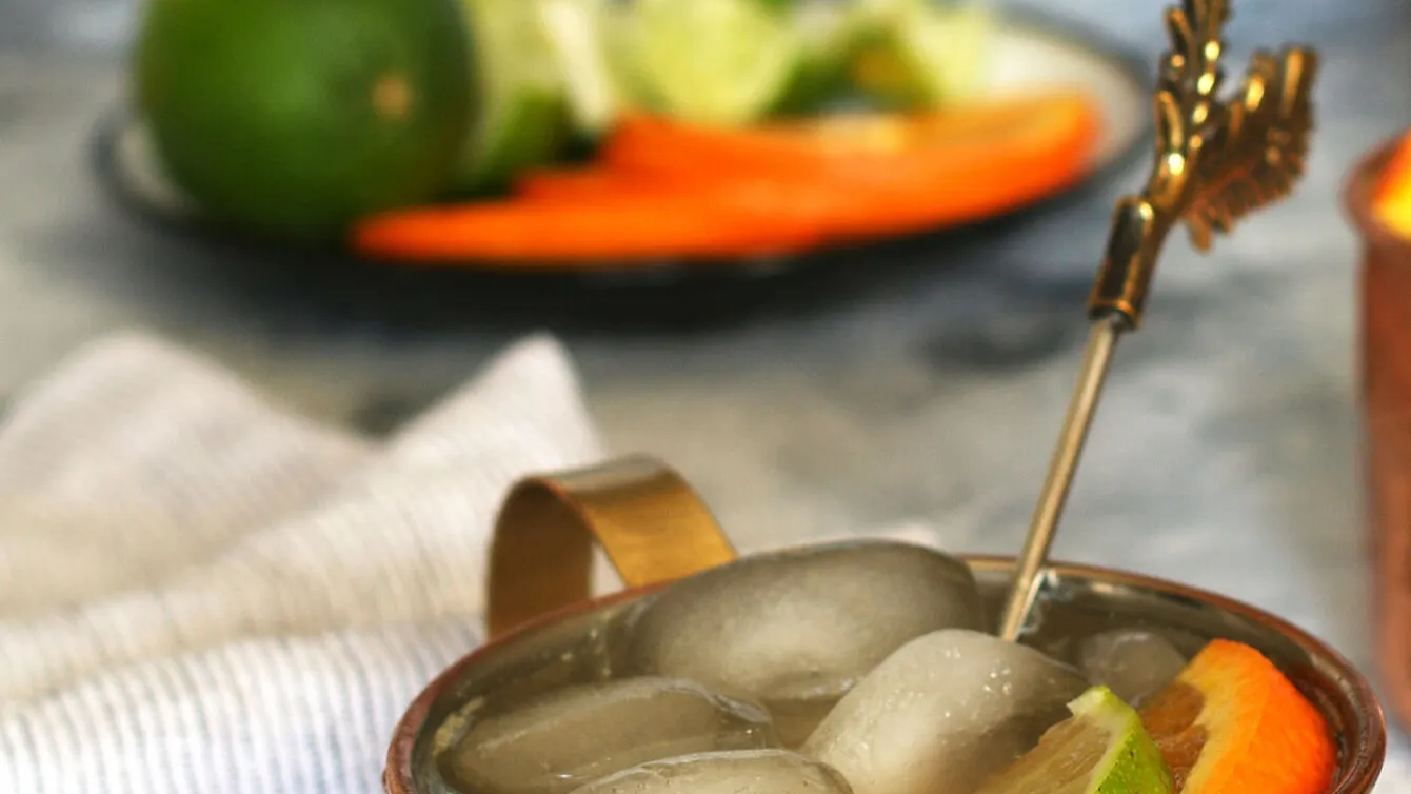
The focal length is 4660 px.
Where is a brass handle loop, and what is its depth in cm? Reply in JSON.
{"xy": [589, 522], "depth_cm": 49.2}
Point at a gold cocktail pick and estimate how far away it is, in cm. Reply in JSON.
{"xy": [1177, 191], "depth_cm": 48.9}
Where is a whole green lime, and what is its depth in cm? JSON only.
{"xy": [303, 70], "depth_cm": 80.7}
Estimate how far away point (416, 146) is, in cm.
82.0
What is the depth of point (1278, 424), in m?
0.742
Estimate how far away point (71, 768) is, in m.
0.515
